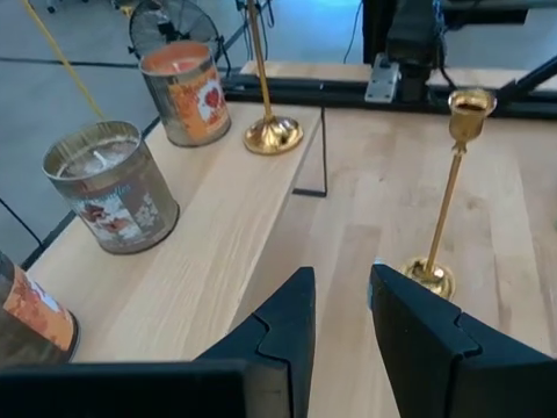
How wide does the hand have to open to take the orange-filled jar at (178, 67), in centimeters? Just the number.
7.2
